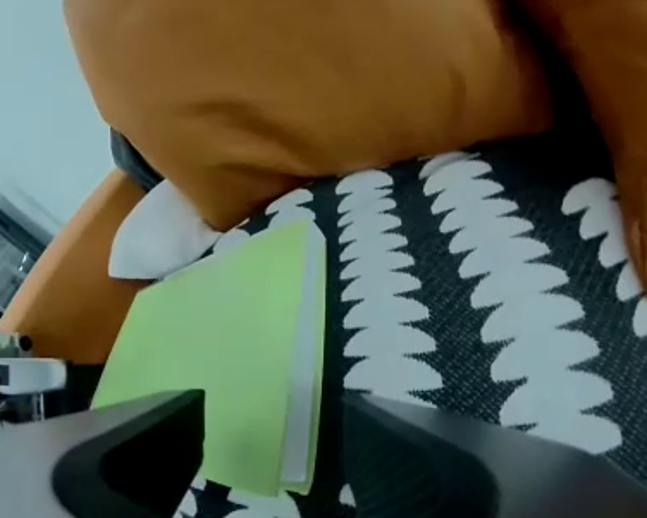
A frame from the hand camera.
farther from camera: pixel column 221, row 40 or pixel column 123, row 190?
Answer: pixel column 123, row 190
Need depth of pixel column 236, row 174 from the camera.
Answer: 8.1 inches
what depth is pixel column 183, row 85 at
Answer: 5.9 inches
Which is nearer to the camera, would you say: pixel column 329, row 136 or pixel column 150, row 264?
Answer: pixel column 329, row 136
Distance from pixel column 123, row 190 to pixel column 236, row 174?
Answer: 12.6 inches
